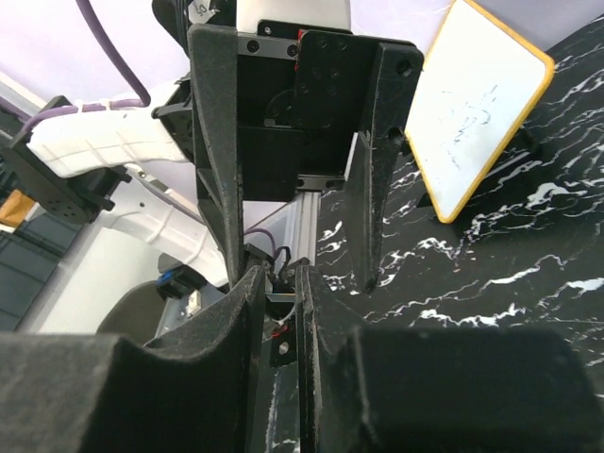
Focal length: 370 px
Query: Between the surface at (577, 219) and the surface at (286, 154), which is at greater depth?
Result: The surface at (577, 219).
Query: I want to know how far the surface at (513, 92) is from the camera. (in mm)
Result: 380 mm.
Query: How far into the scene is the surface at (365, 296), counting from the camera (mm)?
Result: 538 mm.
